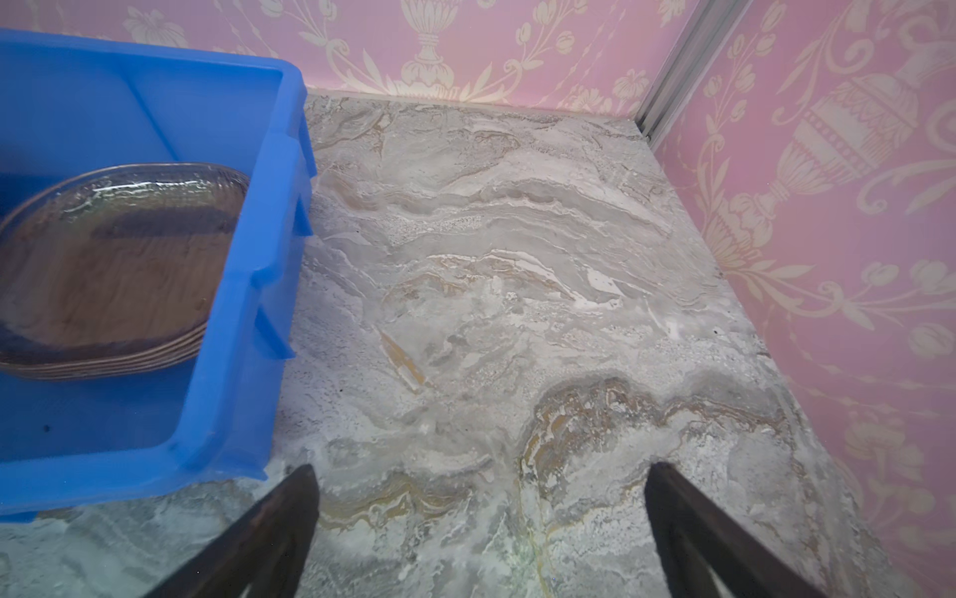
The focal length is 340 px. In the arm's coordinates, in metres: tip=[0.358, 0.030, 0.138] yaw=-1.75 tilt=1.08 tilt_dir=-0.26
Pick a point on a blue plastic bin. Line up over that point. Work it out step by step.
Blue plastic bin: pixel (101, 104)
Spot straight below the gripper: (444, 514)
Offset right in the picture ~ -0.249 m
Offset up in the picture ~ 0.216 m
Picture right, in the arm's axes = (cos(yaw), sin(yaw)) = (cos(-1.75), sin(-1.75)) = (-0.178, -0.984)
Picture up, in the arm's axes = (-sin(yaw), cos(yaw)) = (0.984, -0.178)
Move = offset right * picture right + offset up * picture up = -0.249 * (-0.178, -0.984) + 0.216 * (0.984, -0.178) = (0.257, 0.207) m
New position = tip + move = (0.358, 0.030) + (0.257, 0.207) = (0.615, 0.237) m
Distance to move = sqrt(0.257**2 + 0.207**2) = 0.330 m
Lined up to begin with (within 0.02 m)? 0.330 >= 0.02, so no
